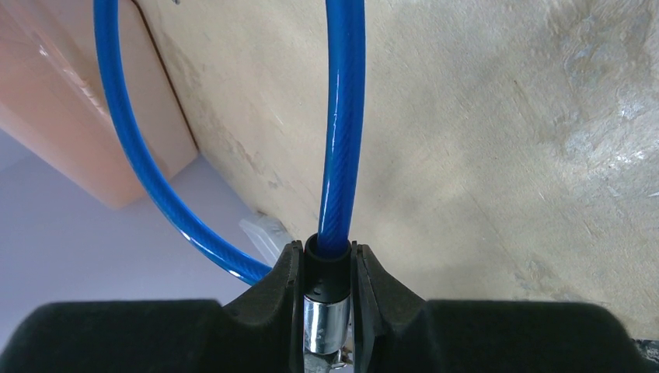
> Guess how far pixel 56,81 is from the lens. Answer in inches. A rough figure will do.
about 16 in
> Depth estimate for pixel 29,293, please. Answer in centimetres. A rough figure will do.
about 64 cm
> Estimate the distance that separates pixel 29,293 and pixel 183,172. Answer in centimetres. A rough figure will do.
about 36 cm
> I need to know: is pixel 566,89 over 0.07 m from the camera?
yep
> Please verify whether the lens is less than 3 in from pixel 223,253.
nope
